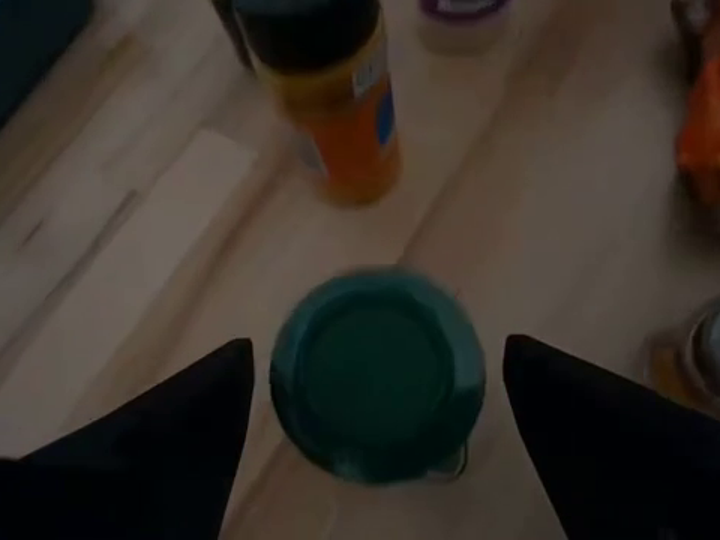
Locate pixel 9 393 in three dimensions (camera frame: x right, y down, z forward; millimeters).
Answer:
(-174, 61, 229)

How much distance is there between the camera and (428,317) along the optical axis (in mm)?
101

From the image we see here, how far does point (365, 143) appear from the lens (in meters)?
0.193

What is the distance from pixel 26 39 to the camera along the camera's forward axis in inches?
11.10

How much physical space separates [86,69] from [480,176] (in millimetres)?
255

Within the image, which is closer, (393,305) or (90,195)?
(393,305)

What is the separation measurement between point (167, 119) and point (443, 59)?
157 millimetres

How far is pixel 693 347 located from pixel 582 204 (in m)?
0.084

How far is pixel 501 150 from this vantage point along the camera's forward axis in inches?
9.23

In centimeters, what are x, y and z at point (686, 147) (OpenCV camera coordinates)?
(14.0, -5.2, 21.5)

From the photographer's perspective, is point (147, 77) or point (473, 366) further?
point (147, 77)

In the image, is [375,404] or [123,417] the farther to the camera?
[375,404]

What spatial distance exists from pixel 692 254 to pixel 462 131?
0.367 feet

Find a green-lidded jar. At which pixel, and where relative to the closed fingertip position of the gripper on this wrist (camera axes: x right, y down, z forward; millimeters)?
(375, 374), offset (-1, 1, -10)

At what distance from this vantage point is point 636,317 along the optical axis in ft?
0.656

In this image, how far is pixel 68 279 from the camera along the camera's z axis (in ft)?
0.811

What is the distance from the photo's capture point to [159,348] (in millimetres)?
226

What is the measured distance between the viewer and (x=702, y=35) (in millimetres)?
217
